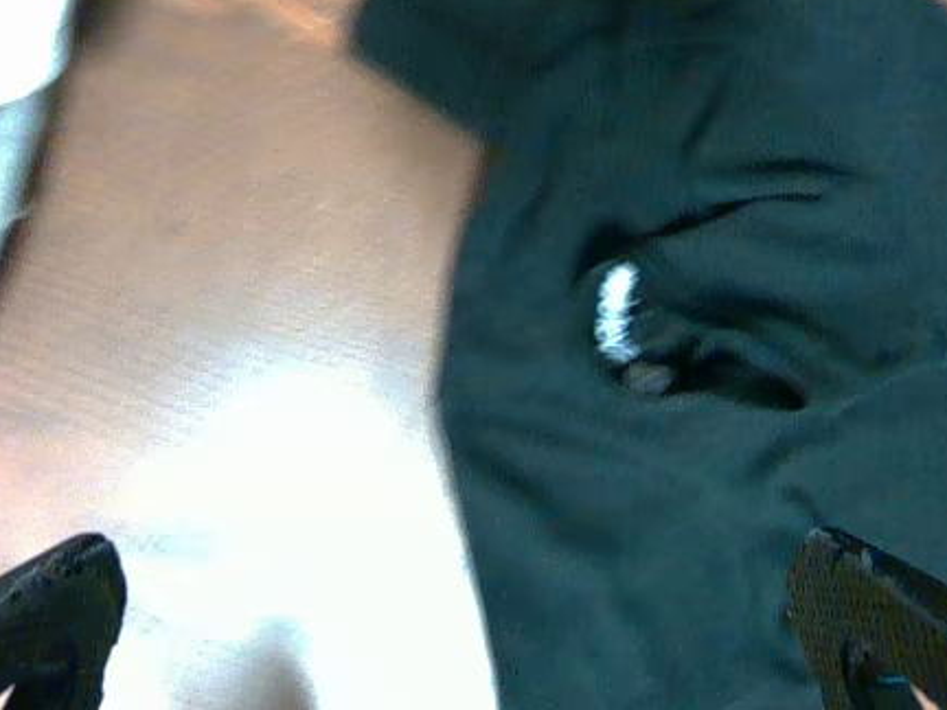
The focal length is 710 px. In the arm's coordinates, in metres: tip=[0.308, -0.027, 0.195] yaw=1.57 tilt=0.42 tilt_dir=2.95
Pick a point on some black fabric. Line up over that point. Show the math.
Black fabric: at (864, 191)
Going straight down, the gripper lands at: (416, 373)
Error right in the image: about 0.192 m
Error up in the image: about 0.079 m
Image right, in the arm's axes = (cos(yaw), sin(yaw)) = (cos(1.57), sin(1.57)) = (0.001, 1.000)
Image up, in the arm's axes = (-sin(yaw), cos(yaw)) = (-1.000, 0.001)
Move = error right * image right + error up * image up = 0.192 * (0.001, 1.000) + 0.079 * (-1.000, 0.001) = (-0.079, 0.192) m
New position = tip + move = (0.308, -0.027) + (-0.079, 0.192) = (0.229, 0.165) m
Length of the move = sqrt((-0.079)^2 + 0.192^2) = 0.208 m
Lined up before the move (within 0.02 m)? 0.208 >= 0.02, so no
